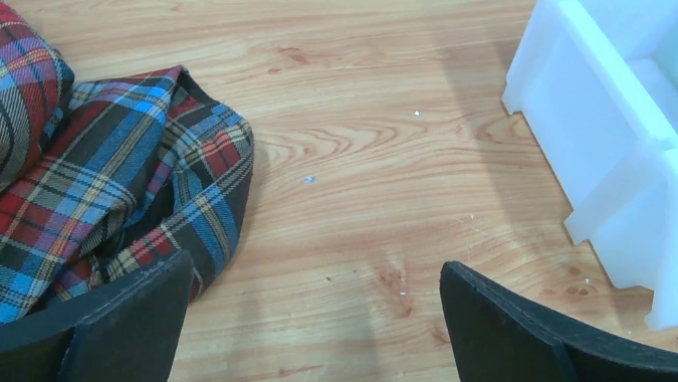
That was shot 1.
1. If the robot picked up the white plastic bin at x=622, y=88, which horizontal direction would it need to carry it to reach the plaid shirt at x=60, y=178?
left
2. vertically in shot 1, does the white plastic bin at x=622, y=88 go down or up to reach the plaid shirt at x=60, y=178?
down
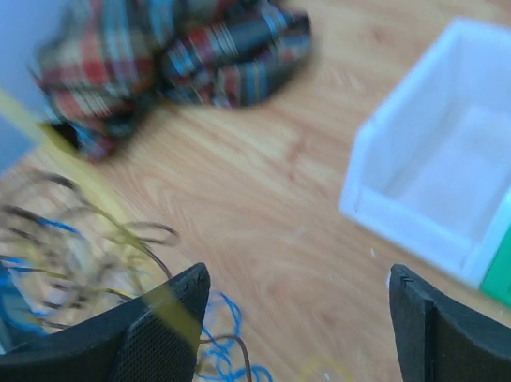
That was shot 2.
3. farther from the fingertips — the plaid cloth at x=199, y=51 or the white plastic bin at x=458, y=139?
the plaid cloth
